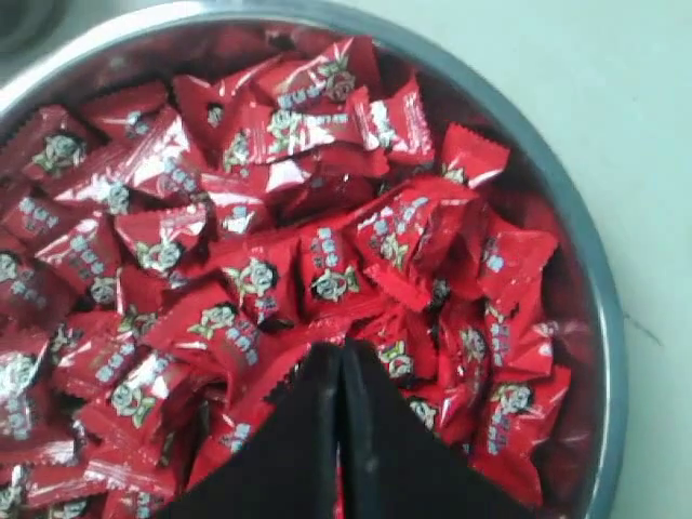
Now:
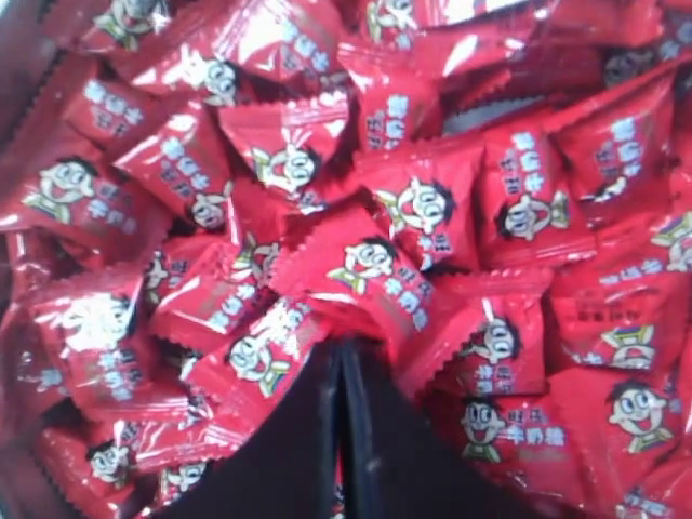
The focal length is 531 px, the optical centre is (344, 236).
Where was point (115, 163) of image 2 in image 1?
[35, 255]
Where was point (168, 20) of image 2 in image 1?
[84, 158]
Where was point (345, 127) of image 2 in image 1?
[204, 227]
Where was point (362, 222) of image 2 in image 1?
[216, 292]
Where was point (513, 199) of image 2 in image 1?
[319, 272]
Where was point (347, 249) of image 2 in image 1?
[203, 311]
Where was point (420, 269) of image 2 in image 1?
[256, 323]
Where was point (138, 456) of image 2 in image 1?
[30, 495]
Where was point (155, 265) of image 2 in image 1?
[58, 333]
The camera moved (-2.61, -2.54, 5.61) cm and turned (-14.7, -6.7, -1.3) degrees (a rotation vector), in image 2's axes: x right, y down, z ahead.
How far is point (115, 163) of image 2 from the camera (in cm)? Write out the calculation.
In image 1: (35, 255)
Lens distortion: small
Without the rotation = (35, 255) rotated by (14.7, 6.7, 1.3) degrees = (108, 113)
Parallax in y = 113 - 163 = -50 px
Pixels from centre = 113 - 236 = -123 px
Depth = (focal length × move down - pixels from centre × move ahead) / parallax = (531 × (-2.54) - (-123) × 5.61) / (-50) = (-1348.74 - (-690.03)) / (-50) = -658.71 / (-50) = 13.2 cm
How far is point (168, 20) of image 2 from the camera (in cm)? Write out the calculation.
In image 1: (84, 158)
Lens distortion: small
Without the rotation = (84, 158) rotated by (14.7, 6.7, 1.3) degrees = (145, 12)
Parallax in x = 145 - 168 = -23 px
Pixels from centre = 145 - 344 = -199 px
Depth = (focal length × move right - pixels from centre × move ahead) / parallax = (531 × (-2.61) - (-199) × 5.61) / (-23) = (-1385.91 - (-1116.39)) / (-23) = -269.52 / (-23) = 11.7 cm
